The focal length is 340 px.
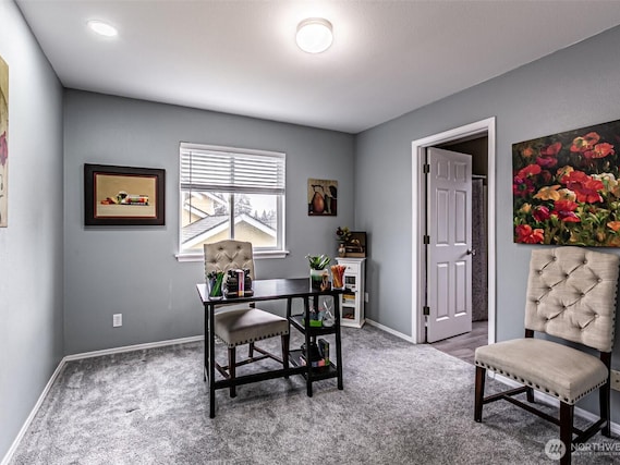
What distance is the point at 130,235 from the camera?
328 cm

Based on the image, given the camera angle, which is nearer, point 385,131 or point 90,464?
point 90,464

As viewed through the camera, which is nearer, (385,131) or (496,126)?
(496,126)

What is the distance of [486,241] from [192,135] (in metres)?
3.97

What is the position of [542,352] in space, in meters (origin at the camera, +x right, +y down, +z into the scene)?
(1.35, 0.70, 2.06)

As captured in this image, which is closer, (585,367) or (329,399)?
(585,367)

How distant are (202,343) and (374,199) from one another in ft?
8.52

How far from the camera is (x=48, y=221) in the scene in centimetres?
251

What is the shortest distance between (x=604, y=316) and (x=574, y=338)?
8.6 inches

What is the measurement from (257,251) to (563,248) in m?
2.82

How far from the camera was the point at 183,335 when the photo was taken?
140 inches

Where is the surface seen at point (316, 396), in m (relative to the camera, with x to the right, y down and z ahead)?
(0.04, 1.18, 2.46)

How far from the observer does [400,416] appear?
2.25m

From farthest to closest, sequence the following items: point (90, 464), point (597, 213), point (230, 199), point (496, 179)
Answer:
point (230, 199) → point (496, 179) → point (597, 213) → point (90, 464)

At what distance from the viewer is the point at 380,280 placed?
4.21 metres

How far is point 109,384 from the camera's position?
2591mm

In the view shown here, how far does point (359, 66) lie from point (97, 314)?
3188 mm

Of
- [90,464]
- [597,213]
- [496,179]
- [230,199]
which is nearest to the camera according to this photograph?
[90,464]

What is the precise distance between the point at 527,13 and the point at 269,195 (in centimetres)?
282

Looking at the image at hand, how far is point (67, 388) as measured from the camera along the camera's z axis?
2517 millimetres

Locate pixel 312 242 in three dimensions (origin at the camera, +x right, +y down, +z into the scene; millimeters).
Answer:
(23, 123, 4317)

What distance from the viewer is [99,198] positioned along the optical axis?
3133mm

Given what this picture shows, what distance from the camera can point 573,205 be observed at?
235cm
